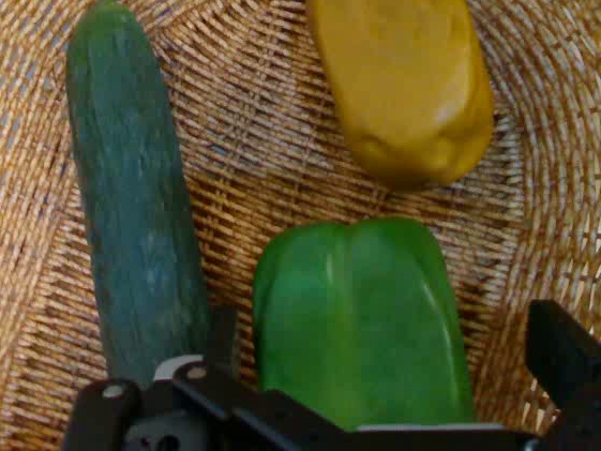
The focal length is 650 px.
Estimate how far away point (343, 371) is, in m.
0.190
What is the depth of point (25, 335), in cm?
26.1
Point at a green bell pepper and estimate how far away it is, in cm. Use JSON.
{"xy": [360, 318], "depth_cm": 19.3}
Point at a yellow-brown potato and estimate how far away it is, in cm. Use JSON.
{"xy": [403, 60], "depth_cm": 19.5}
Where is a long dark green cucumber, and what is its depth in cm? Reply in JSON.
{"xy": [135, 199], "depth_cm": 22.7}
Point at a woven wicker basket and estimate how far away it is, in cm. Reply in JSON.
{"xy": [0, 222], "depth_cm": 26.0}
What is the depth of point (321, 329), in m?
0.194
